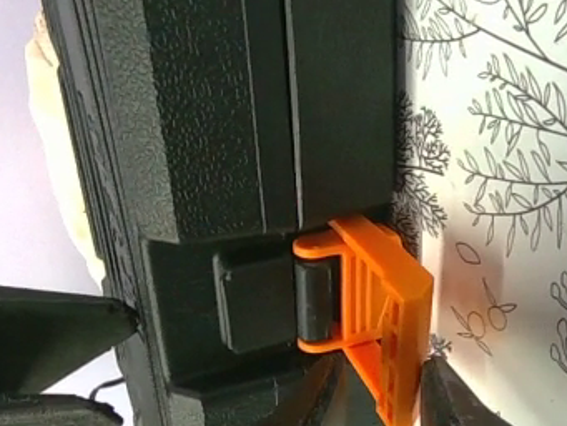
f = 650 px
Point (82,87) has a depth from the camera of 19.2 centimetres.
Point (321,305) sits 16.4 centimetres from the camera.
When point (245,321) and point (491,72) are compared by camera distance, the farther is point (245,321).
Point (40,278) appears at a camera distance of 81.5 centimetres.
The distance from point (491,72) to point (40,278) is 76.5 centimetres.
